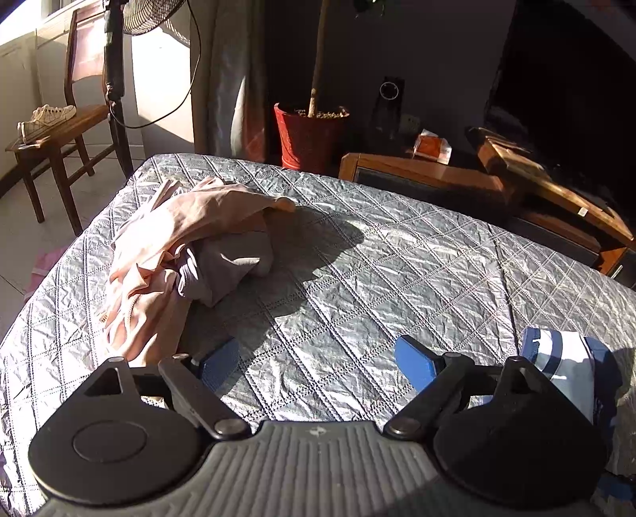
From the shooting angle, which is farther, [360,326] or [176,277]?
[360,326]

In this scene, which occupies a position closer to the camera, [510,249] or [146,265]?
[146,265]

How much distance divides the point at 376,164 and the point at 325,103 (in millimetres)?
293

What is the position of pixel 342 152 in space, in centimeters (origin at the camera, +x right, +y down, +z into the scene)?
(8.7, -39.4, 93.8)

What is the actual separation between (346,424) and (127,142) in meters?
1.030

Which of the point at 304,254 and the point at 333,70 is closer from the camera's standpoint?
the point at 304,254

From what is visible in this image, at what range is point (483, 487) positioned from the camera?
1.44 inches

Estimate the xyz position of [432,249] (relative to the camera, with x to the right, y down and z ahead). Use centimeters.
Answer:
(17.0, -3.0, 41.3)

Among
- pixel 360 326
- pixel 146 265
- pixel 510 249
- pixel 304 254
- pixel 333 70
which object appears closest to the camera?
pixel 146 265

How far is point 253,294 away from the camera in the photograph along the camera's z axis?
0.324 m

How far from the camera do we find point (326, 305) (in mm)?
325

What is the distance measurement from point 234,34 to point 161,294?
91.2cm

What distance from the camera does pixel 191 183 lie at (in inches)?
17.93

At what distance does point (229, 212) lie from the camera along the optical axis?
1.063ft

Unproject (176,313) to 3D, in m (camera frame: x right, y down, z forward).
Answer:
(-0.134, 0.042, 0.259)

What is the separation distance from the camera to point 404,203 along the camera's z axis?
0.485 metres

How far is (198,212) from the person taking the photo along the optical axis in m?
0.299

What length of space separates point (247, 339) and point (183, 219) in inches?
5.62

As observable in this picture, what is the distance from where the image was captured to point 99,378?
7.1 cm

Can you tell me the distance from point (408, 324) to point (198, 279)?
0.755 feet

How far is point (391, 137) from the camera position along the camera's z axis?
100.7 centimetres

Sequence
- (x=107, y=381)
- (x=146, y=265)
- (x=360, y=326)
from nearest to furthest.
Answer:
(x=107, y=381)
(x=146, y=265)
(x=360, y=326)

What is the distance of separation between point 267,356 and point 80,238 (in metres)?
0.356
